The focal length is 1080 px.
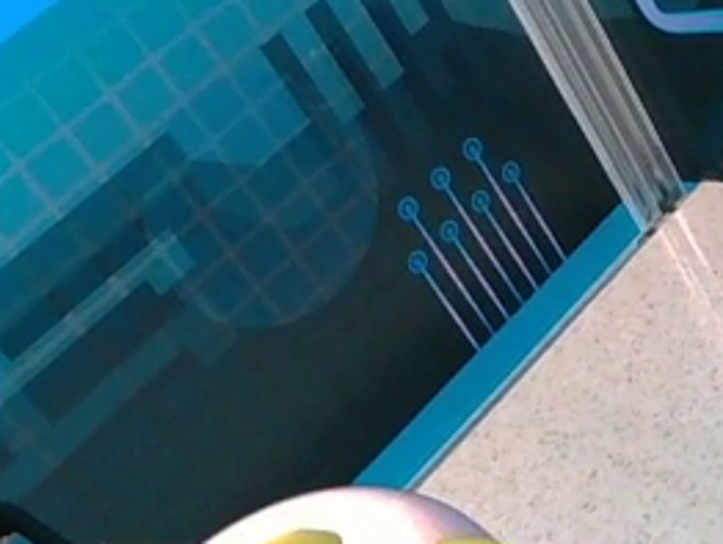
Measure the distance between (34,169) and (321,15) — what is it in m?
0.231

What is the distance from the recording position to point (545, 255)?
0.909 m

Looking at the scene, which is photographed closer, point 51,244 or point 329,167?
point 51,244

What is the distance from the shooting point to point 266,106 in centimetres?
76.4

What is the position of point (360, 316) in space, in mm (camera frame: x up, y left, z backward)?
(-33, 1, -829)

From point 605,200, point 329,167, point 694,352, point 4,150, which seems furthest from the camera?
point 605,200

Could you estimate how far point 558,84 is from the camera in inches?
34.56

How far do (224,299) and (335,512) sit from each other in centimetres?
66.5

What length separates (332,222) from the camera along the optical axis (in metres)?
0.804

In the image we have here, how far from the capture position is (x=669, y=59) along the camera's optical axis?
0.821 m

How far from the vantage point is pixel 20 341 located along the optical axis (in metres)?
0.707

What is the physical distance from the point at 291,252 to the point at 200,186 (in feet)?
0.283

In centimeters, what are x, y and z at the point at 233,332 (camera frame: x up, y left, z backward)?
(-4.2, 9.1, -77.9)

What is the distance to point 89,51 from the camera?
2.291 feet

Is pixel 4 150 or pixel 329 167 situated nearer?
pixel 4 150

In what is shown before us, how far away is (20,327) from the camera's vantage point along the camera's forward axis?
705 millimetres

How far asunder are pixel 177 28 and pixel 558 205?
1.183ft

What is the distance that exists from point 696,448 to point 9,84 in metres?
0.483

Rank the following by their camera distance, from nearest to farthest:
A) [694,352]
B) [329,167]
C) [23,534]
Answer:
1. [23,534]
2. [694,352]
3. [329,167]

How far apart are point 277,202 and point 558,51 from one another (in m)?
0.269

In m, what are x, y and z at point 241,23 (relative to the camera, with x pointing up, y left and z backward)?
(0.174, 0.084, -0.746)

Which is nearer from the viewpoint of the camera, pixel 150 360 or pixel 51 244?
pixel 51 244

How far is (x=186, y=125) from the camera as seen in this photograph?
0.738 metres
